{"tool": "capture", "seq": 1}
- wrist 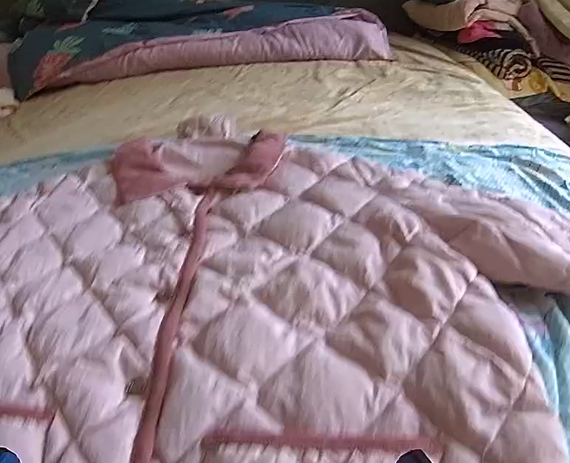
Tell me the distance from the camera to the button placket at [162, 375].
about 11.0 inches
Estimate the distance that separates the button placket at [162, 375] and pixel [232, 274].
about 4.8 inches
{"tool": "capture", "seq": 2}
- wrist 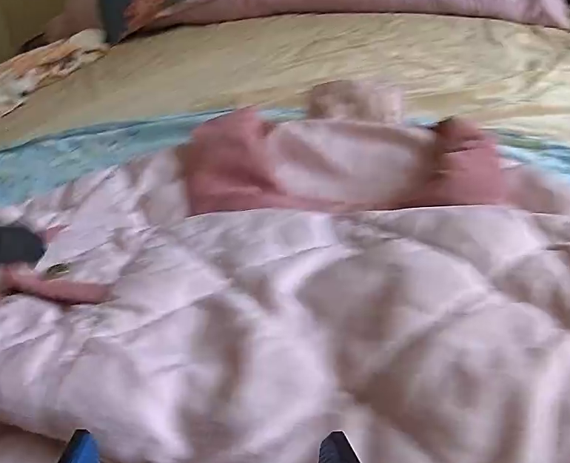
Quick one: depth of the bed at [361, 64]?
about 24.4 inches
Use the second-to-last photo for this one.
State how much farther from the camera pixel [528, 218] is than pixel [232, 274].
about 2.7 inches
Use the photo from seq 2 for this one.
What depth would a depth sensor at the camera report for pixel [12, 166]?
about 20.2 inches
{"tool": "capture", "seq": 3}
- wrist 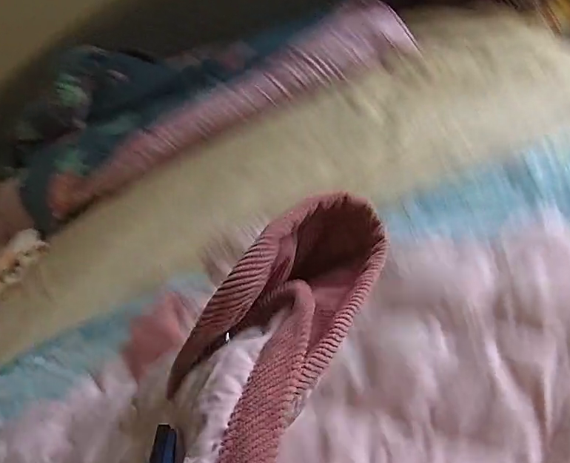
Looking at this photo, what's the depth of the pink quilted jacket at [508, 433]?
about 7.6 inches
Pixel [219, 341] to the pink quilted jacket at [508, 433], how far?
about 6.5 inches
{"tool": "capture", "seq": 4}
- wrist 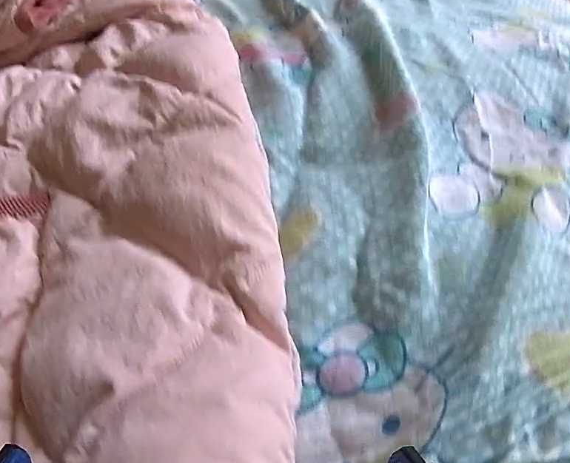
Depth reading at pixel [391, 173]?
about 7.9 inches
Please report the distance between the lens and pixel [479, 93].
about 10.2 inches
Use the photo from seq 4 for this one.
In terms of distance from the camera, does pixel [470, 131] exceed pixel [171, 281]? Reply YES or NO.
YES
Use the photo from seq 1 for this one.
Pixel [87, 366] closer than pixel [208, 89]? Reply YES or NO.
YES
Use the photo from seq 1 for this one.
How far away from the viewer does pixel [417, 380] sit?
about 10.8 inches
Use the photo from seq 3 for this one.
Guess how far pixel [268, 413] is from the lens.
about 3.8 inches
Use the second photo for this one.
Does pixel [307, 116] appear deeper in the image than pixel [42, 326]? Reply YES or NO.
YES
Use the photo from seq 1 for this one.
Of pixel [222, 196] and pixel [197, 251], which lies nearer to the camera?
pixel [197, 251]
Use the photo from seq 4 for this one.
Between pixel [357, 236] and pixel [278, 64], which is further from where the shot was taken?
pixel [278, 64]
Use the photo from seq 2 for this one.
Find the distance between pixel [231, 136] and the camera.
about 13.2 inches
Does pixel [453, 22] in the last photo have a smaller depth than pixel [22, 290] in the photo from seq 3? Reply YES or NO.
YES
